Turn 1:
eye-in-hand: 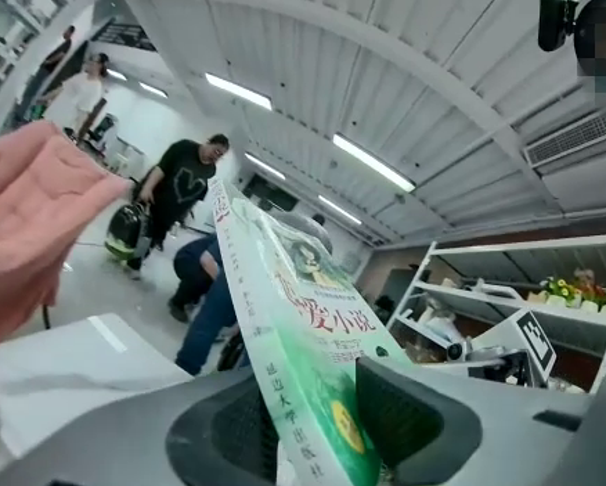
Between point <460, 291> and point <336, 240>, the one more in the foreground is point <460, 291>.
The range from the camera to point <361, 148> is 2.5 m.
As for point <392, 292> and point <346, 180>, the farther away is point <346, 180>.
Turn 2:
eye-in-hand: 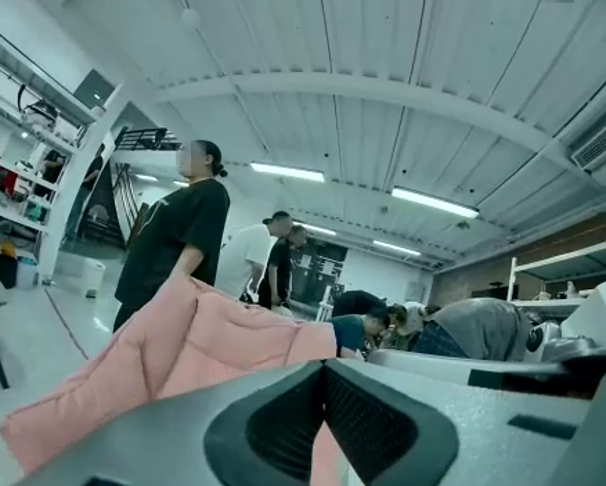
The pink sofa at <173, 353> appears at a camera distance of 0.6 m.
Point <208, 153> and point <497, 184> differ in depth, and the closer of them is point <208, 153>.
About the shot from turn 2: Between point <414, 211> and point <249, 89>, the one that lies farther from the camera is point <414, 211>.
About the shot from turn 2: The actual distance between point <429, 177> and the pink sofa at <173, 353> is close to 3.3 m.
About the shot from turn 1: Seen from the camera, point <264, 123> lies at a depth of 3.9 m.
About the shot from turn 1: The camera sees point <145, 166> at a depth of 4.2 m.
